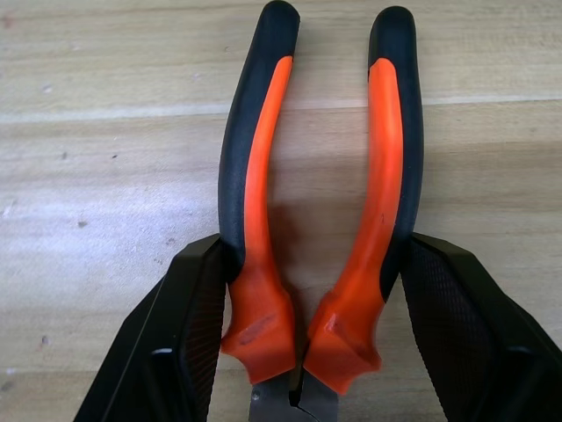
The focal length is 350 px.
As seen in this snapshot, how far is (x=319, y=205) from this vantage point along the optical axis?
0.108 metres

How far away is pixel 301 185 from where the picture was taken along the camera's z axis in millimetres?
109

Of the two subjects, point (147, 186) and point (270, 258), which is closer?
point (270, 258)

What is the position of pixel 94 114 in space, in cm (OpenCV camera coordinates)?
(-6.1, -3.2, 11.6)

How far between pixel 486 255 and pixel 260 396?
0.081 m

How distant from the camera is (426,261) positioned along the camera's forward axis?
8.2cm

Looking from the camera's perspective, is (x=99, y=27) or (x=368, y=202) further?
(x=99, y=27)

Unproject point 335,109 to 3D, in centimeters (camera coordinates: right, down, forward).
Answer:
(1.9, -3.2, 11.2)

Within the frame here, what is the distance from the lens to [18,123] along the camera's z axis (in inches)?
4.57

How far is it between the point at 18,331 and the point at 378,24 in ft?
0.479

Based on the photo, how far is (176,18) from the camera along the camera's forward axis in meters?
0.118

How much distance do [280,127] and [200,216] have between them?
3.8 cm

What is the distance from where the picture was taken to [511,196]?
11.1cm

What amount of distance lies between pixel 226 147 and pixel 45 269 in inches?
2.88

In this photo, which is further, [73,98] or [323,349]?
[73,98]

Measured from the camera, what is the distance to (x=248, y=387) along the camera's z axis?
0.338 feet

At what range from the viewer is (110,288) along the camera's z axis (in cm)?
11.1

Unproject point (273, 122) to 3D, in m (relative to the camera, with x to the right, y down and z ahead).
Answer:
(-0.001, -0.024, 0.094)

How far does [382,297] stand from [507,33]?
10.0 cm

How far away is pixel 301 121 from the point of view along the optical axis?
11.2cm

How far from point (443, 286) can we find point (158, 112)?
0.098m
